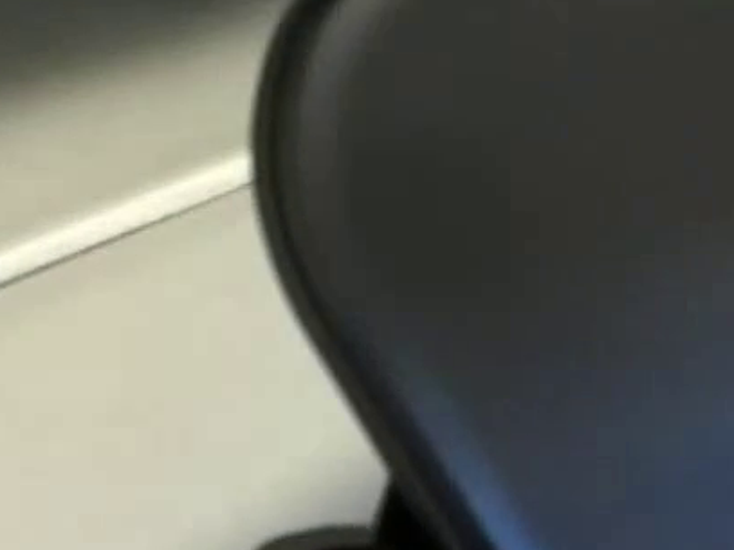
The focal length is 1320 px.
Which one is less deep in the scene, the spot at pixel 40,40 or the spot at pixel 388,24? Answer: The spot at pixel 388,24.
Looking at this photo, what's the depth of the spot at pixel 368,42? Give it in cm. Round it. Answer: Roughly 13 cm.
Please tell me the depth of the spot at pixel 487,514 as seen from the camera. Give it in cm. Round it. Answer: Roughly 12 cm.
